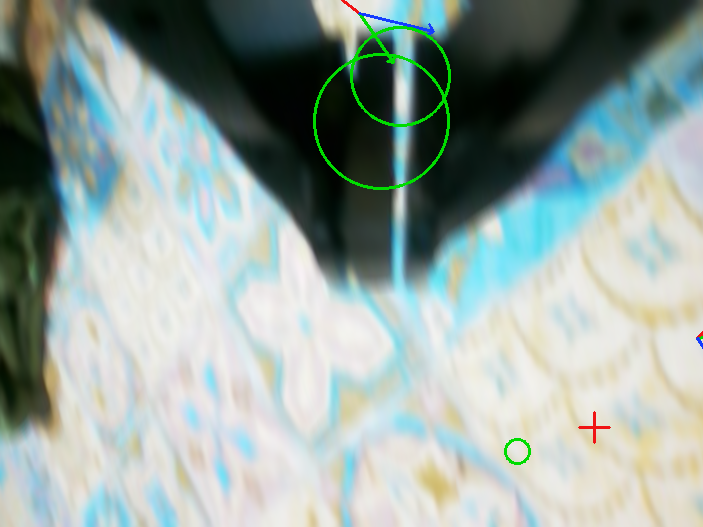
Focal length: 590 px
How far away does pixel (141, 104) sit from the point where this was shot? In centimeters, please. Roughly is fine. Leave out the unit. 28
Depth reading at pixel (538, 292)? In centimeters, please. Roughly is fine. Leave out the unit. 16
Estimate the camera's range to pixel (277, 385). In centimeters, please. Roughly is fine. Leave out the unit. 25
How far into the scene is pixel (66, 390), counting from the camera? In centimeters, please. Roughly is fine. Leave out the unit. 41
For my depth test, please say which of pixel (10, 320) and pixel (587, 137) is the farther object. pixel (10, 320)
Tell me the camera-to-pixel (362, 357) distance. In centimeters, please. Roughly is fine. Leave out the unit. 21
